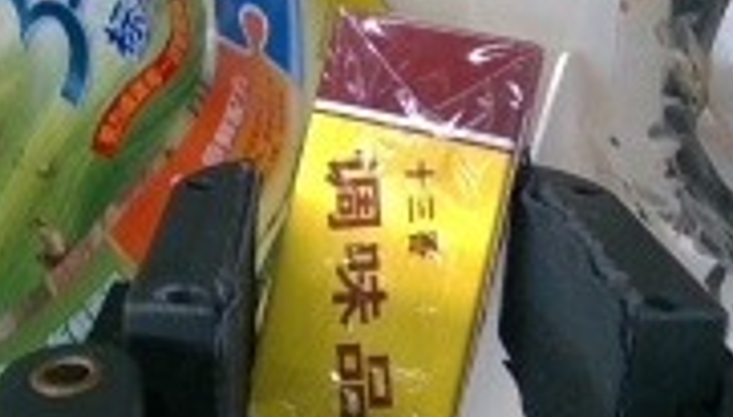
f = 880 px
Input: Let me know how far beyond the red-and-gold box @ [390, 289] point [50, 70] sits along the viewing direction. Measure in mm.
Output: Approx. 34 millimeters
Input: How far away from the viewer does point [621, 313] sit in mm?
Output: Approx. 76 millimeters
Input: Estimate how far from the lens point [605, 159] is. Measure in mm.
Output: Approx. 228 millimeters
